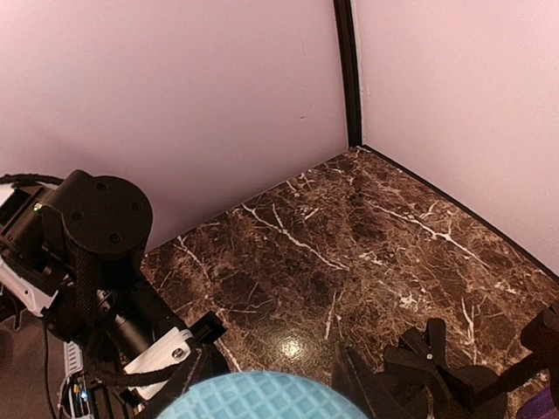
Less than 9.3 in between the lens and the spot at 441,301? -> no
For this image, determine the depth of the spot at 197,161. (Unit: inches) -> That's 24.7 in.
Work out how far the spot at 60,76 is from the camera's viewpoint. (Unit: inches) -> Somewhere near 15.4 in.
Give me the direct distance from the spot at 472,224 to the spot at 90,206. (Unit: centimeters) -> It's about 60.4 cm.
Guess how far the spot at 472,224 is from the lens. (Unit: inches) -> Close to 19.4 in.
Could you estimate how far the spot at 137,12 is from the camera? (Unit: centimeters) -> Approximately 40.4 cm.
